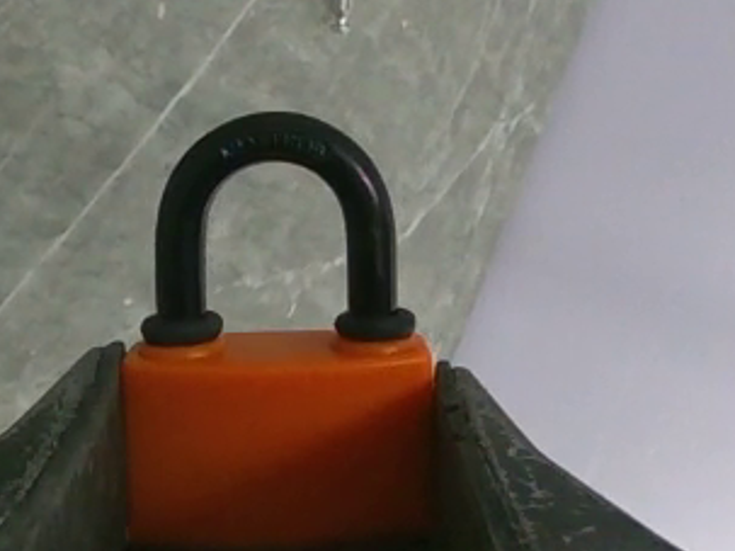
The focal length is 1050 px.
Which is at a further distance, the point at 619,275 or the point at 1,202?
the point at 619,275

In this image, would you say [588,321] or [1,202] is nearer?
[1,202]

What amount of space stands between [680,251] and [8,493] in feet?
2.39

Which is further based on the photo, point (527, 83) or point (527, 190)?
point (527, 190)

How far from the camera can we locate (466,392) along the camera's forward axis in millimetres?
129

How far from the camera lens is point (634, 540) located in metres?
0.09

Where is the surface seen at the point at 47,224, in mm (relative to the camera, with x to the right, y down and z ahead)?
(-105, -17, 341)

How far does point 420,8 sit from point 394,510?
0.43 m

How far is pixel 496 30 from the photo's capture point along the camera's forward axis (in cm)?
63.3

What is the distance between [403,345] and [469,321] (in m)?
0.68

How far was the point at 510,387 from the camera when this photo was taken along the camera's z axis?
2.586 feet

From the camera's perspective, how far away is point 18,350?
13.64 inches

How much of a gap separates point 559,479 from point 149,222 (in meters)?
0.31

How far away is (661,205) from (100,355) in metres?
0.70

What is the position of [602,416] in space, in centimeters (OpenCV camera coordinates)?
(16.9, 10.1, 76.0)

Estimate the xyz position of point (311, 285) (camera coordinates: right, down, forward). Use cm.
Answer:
(-2.8, 0.5, 52.2)

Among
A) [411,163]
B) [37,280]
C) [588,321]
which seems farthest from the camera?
[588,321]

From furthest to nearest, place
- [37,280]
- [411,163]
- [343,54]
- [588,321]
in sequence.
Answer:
[588,321] → [411,163] → [343,54] → [37,280]

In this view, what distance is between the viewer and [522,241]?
816mm

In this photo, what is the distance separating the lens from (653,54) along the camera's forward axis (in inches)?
32.28

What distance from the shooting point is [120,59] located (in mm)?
347

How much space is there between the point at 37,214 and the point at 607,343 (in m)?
0.53

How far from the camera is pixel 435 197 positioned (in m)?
0.63
